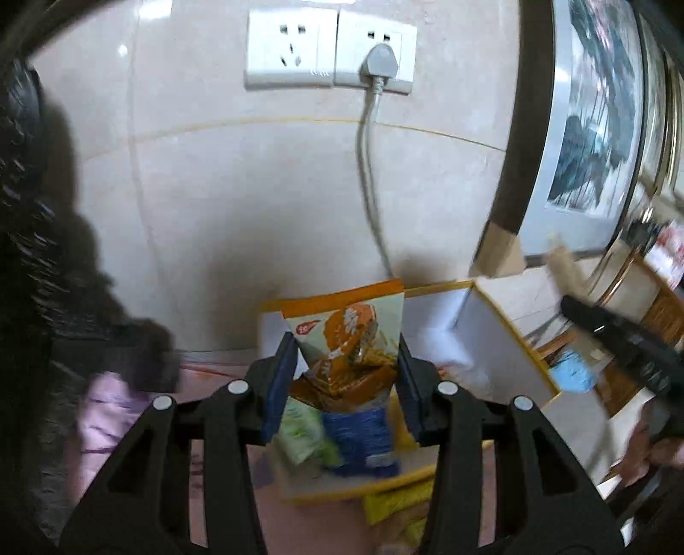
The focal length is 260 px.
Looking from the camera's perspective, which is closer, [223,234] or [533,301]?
[223,234]

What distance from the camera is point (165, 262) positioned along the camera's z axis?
27.8 centimetres

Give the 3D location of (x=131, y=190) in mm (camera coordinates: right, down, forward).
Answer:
(-236, -93, 214)

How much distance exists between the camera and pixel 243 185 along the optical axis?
10.01 inches

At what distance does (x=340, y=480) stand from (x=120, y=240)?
1.286 ft

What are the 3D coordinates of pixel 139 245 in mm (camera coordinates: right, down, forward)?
(-251, -34, 254)

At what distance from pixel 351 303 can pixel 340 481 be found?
26.2 centimetres

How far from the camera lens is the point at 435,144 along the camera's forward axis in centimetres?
27.5

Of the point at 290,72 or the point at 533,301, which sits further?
the point at 533,301

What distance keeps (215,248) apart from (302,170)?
137 mm

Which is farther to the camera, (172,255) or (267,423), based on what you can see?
(172,255)

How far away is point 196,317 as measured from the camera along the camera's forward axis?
339 mm

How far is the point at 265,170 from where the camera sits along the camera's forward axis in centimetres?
25.2

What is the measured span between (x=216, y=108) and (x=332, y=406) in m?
0.268

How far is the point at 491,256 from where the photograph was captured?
0.371m

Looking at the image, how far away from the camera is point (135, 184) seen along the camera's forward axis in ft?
0.698

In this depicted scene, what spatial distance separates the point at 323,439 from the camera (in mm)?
255

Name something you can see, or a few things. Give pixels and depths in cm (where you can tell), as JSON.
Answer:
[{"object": "green packet", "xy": [304, 440], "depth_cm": 22.5}, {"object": "blue packet", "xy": [359, 436], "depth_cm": 26.2}, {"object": "pink tablecloth", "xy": [128, 410]}, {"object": "open yellow box", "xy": [509, 337], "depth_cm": 30.9}]
